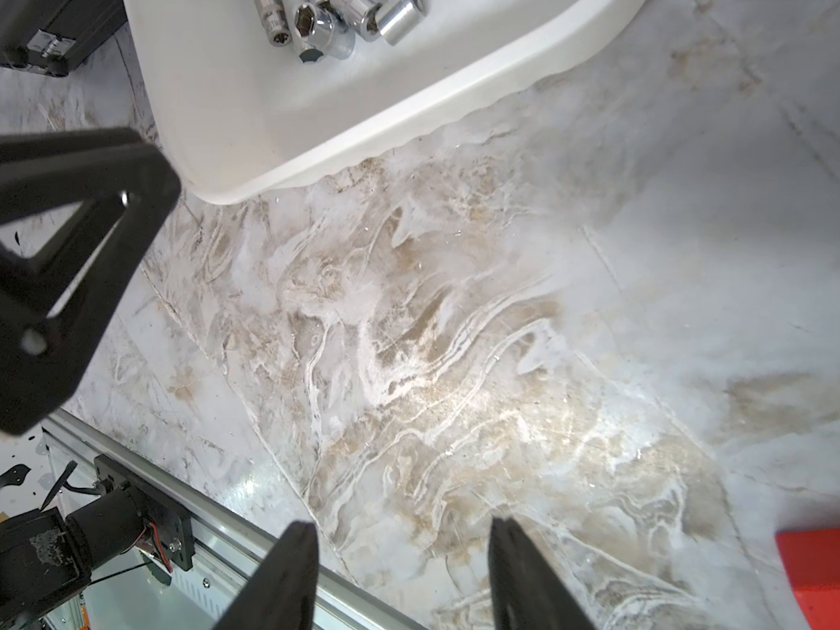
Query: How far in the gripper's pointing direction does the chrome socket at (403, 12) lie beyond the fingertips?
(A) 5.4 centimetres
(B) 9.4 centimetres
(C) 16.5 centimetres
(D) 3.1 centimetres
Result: C
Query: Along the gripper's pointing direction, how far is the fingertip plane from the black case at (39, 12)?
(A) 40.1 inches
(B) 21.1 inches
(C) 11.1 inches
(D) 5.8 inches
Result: C
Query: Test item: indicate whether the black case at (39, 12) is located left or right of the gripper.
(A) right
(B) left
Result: B
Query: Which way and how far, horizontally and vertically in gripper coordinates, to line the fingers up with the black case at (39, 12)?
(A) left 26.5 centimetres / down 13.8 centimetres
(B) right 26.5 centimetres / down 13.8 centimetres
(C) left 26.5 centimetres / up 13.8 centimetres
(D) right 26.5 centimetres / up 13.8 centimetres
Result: C
